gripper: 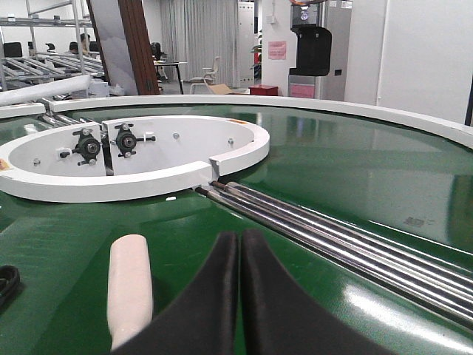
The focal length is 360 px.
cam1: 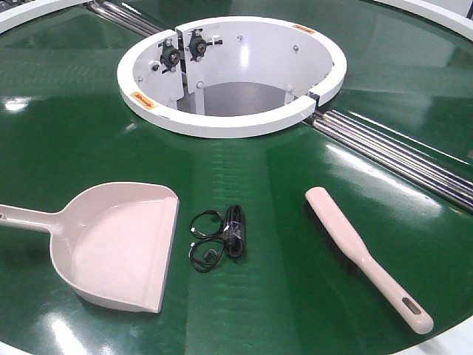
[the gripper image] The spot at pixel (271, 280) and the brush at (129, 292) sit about 259 mm from each other.
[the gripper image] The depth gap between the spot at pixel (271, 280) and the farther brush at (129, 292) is 226 mm.
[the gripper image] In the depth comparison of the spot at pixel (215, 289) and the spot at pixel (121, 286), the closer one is the spot at pixel (215, 289).
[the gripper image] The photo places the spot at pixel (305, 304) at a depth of 75 mm.
